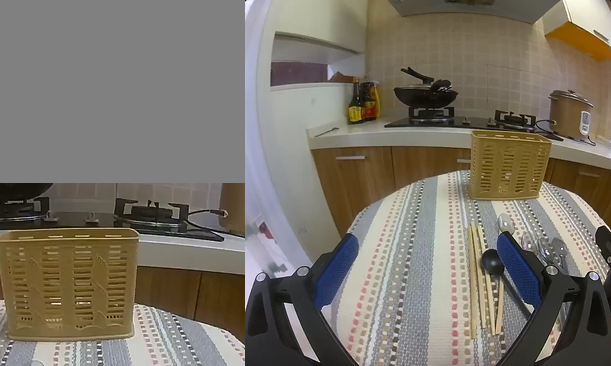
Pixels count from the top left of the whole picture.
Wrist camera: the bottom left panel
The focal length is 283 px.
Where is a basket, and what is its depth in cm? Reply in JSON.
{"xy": [68, 282], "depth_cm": 34.9}
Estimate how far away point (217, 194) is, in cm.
104.6
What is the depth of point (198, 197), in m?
1.050
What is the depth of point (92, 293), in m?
0.361
